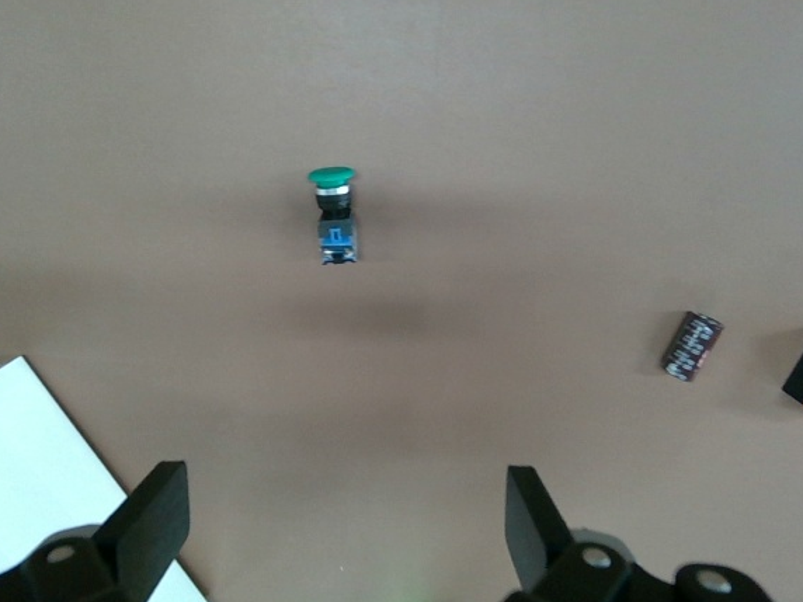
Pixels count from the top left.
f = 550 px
Locate the button and estimate the distance from the camera (mm). It may not be in the frame, in which case answer "unknown".
(x=334, y=178), 440mm
